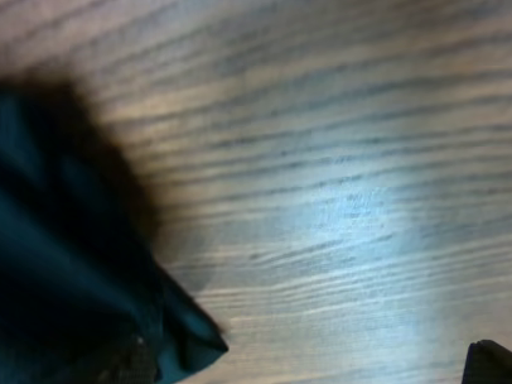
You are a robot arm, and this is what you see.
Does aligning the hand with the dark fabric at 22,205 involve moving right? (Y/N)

N

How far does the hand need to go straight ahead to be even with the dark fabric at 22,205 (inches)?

It's 1.2 inches.

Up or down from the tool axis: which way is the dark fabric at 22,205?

The gripper should go up.

